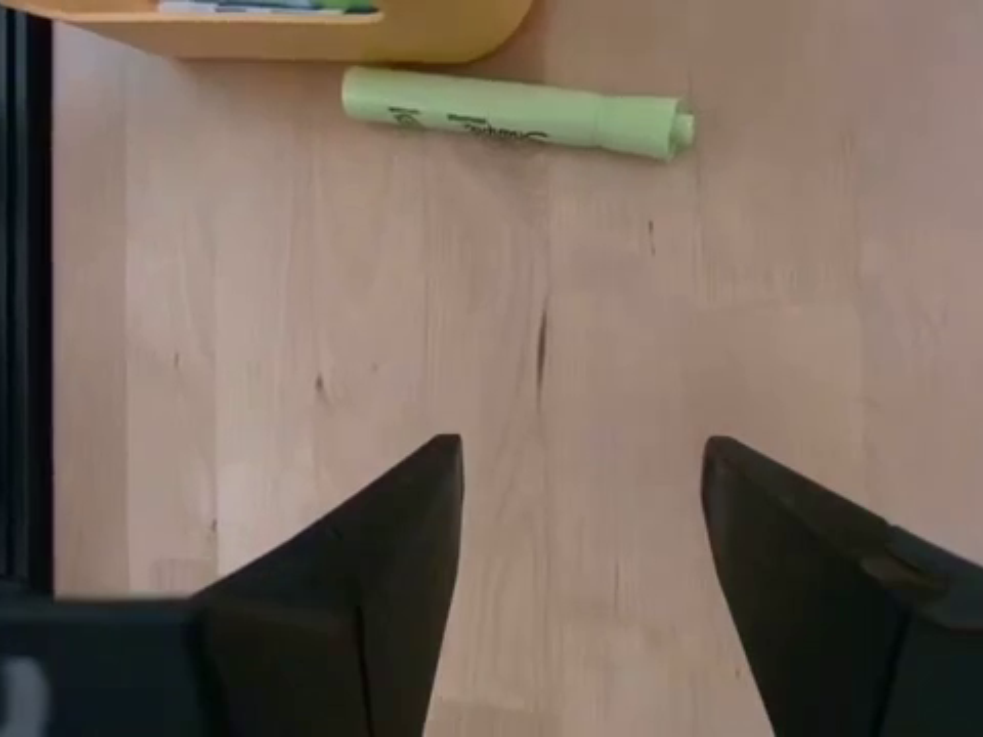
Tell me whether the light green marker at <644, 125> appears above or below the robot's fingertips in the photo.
In the photo, the light green marker at <644, 125> is above the robot's fingertips.

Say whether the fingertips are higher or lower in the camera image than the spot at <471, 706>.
In the camera image, the fingertips appear higher than the spot at <471, 706>.

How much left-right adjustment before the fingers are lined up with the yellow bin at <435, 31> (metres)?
About 0.038 metres left, I think.

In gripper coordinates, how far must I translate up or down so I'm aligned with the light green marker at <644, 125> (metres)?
It's 0.055 metres up in the gripper's frame.

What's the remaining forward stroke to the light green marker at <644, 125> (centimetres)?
12.0 centimetres along the approach axis.

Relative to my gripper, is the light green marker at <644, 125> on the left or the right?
Confirmed: right.

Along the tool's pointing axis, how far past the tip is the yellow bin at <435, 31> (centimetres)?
That'd be 12.7 centimetres.

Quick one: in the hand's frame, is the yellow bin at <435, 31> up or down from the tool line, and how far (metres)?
The gripper should go 0.081 metres up.

